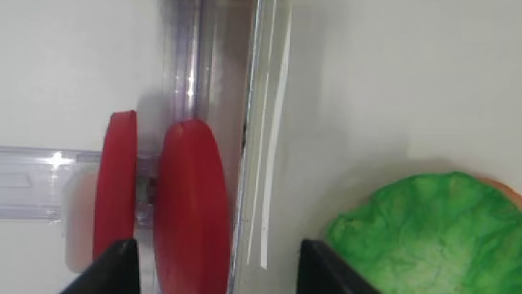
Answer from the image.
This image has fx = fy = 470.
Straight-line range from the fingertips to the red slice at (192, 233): 3.6 centimeters.
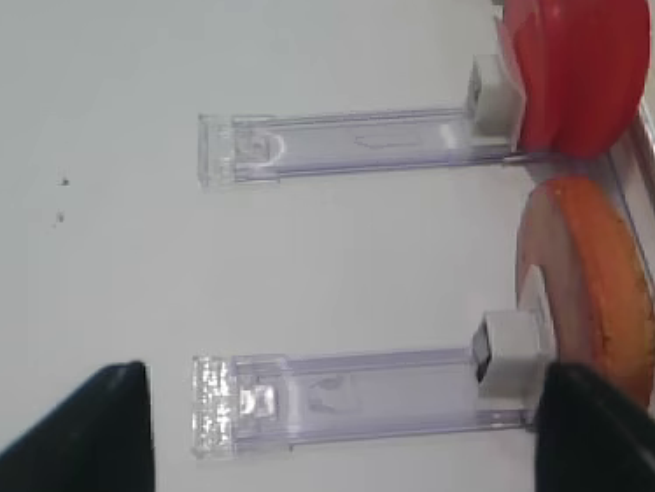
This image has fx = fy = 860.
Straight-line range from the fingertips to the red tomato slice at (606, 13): 27.2 centimeters.
